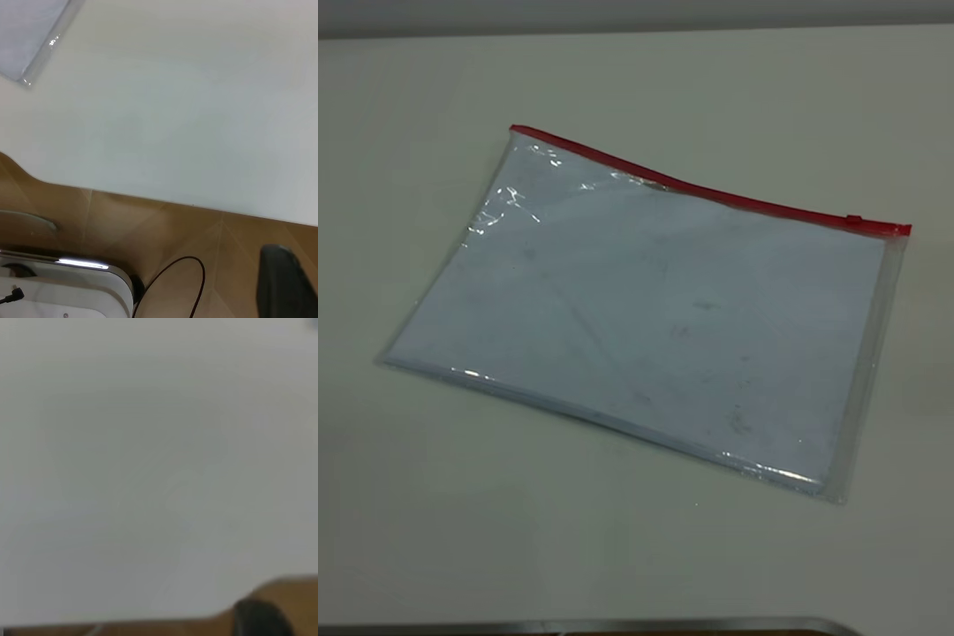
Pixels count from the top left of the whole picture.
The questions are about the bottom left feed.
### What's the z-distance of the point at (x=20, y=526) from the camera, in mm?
454 millimeters

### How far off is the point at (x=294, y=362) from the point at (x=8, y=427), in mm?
207 millimeters

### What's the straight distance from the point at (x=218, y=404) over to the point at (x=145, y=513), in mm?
94 millimeters

